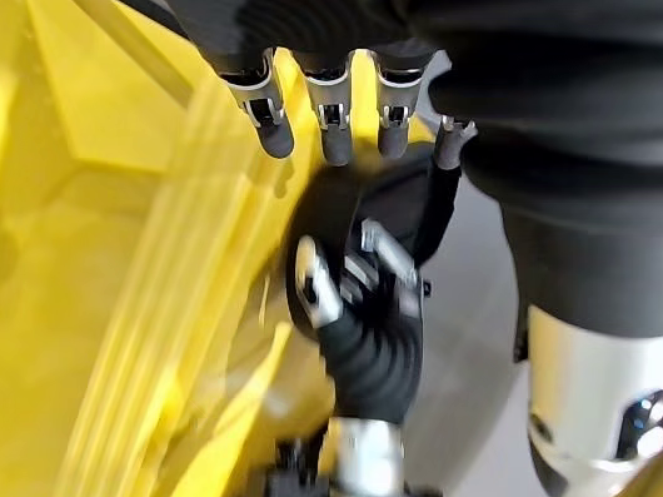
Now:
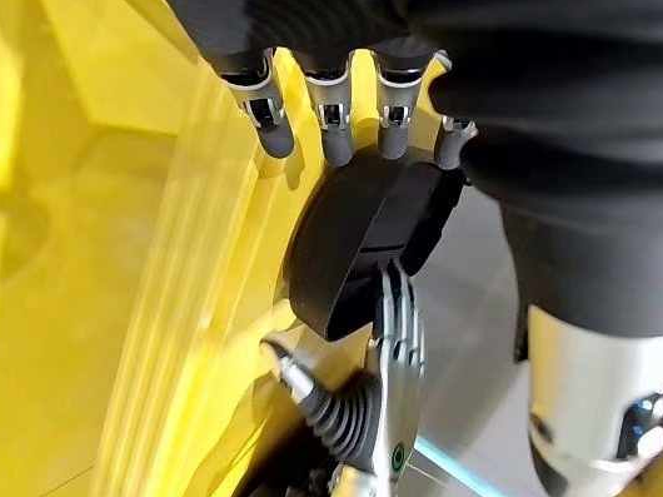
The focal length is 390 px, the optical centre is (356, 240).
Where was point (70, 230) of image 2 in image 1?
[39, 265]
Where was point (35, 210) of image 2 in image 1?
[5, 242]
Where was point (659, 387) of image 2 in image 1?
on the gripper
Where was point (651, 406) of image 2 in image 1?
on the gripper
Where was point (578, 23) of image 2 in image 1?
on the gripper
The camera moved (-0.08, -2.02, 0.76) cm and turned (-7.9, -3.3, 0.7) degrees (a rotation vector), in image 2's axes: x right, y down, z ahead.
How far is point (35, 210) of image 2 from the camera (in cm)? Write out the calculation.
In image 1: (5, 242)
Lens distortion: small
With the camera's turn undone = (5, 242) rotated by (7.9, 3.3, -0.7) degrees = (41, 193)
Shift in y = 193 - 210 = -17 px
Pixels from centre = 193 - 240 = -47 px
Depth = (focal length * move down - pixels from centre * move ahead) / shift = (390 * (-2.02) - (-47) * 0.76) / (-17) = (-787.8 - (-35.72)) / (-17) = -752.08 / (-17) = 44.2 cm
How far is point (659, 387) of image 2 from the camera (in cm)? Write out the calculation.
In image 1: it moves with the camera, so can't triangulate
Depth ~ 6.5 cm
